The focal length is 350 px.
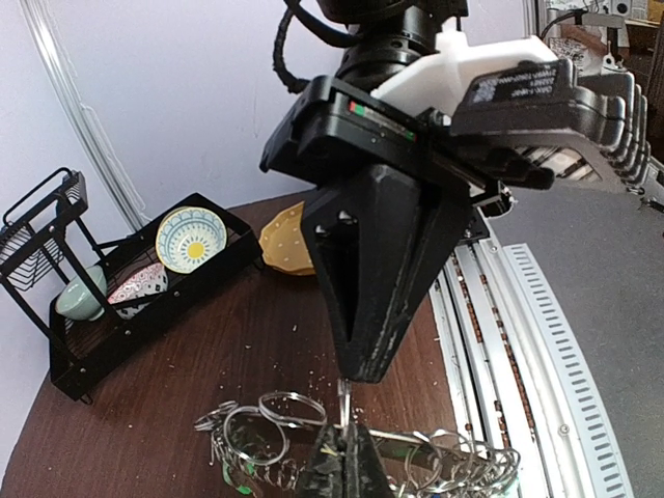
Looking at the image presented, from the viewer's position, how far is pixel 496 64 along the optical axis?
7.8 cm

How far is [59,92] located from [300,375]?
0.835 metres

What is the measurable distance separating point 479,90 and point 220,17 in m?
0.679

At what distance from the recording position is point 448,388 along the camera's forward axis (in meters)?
0.343

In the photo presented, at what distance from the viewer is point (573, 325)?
350 millimetres

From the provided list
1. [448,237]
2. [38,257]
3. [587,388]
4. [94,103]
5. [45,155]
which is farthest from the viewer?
[94,103]

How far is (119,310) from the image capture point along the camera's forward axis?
0.440 metres

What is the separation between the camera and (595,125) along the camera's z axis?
0.056 metres

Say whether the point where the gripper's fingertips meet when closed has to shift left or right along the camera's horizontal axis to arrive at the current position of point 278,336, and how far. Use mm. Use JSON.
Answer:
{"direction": "left", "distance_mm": 85}

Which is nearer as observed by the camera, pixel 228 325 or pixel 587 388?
pixel 587 388

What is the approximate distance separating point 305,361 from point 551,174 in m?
0.370

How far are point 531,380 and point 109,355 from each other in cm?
54.9

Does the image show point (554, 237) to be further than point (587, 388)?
Yes

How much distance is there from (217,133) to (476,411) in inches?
28.08

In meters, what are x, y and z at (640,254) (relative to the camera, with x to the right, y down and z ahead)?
(0.444, -0.007, 0.389)

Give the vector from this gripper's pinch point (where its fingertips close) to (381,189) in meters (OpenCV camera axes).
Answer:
(0.012, -0.076, 0.021)

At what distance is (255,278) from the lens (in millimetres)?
548

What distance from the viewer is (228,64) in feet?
1.983

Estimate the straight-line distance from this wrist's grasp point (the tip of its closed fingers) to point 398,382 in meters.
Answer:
0.288

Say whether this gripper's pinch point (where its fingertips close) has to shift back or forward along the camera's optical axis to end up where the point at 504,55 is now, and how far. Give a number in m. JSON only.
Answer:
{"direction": "back", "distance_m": 0.018}

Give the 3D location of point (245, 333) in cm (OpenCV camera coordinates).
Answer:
(-13.5, 10.3, 46.5)

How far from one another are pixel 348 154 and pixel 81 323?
2.274 ft

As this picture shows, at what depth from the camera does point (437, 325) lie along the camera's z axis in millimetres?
411

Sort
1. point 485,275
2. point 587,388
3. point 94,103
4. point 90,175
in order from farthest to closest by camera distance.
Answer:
1. point 90,175
2. point 94,103
3. point 485,275
4. point 587,388

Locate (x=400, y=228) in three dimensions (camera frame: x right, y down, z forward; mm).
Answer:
(20, -11, 119)

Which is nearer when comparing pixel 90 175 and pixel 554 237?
pixel 554 237

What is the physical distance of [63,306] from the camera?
0.484m
